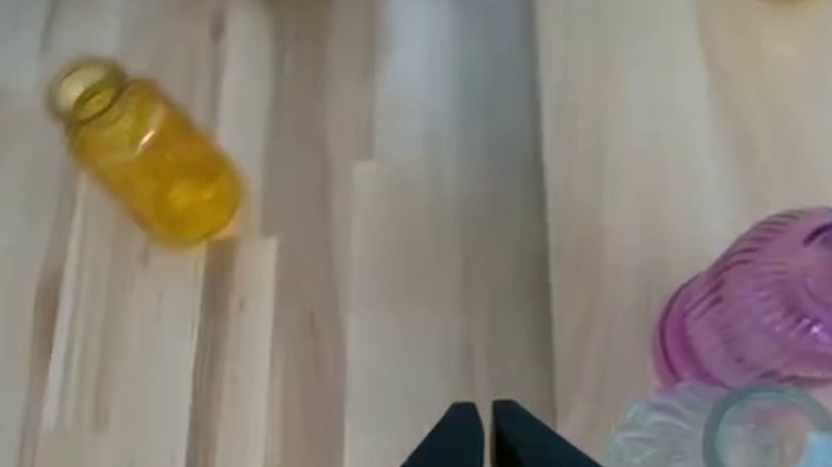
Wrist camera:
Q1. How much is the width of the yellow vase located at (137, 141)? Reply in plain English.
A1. The yellow vase located at (137, 141): about 5.4 centimeters.

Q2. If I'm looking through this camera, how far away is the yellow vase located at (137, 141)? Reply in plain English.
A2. Close to 28.7 centimeters.

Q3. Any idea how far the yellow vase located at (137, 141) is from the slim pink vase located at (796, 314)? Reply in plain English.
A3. Estimated: 28.4 centimeters.

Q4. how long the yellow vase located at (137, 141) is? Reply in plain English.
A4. I make the yellow vase located at (137, 141) about 11.3 centimeters.

